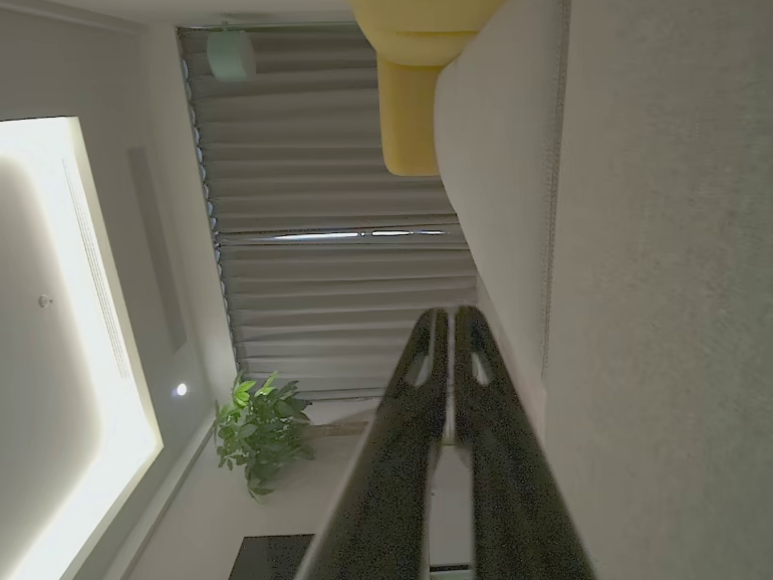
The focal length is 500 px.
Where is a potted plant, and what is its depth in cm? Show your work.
Position in the image: (263, 420)
Endpoints: (220, 462), (301, 398)
Size in the image = √((301 − 220)² + (462 − 398)²) = 103 px
Actual size ≈ 73.1 cm
Distance = focal length × actual size ÷ size in the image = 500 × 73.1 ÷ 103 = 354.9 cm
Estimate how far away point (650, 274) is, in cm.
22.8
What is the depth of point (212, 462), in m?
3.653
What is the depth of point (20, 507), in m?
2.433
